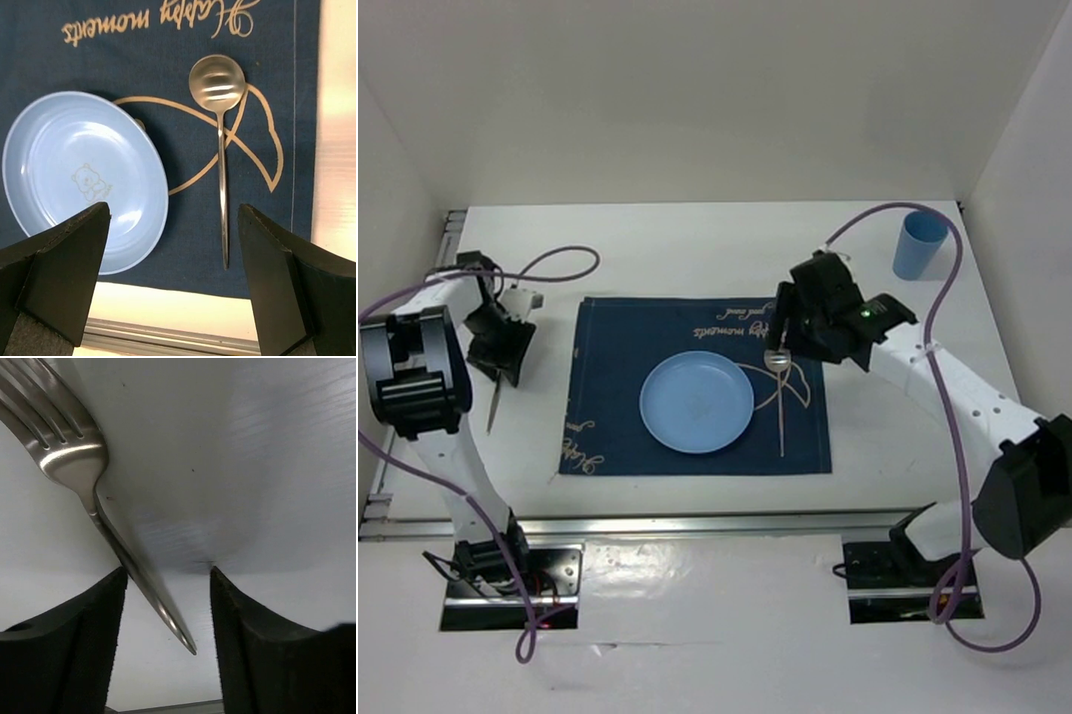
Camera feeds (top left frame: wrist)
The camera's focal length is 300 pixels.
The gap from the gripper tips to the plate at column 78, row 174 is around 22 centimeters.
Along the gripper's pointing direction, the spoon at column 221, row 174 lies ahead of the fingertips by 10 centimeters.
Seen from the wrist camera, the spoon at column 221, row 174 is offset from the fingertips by 4 centimeters to the right.
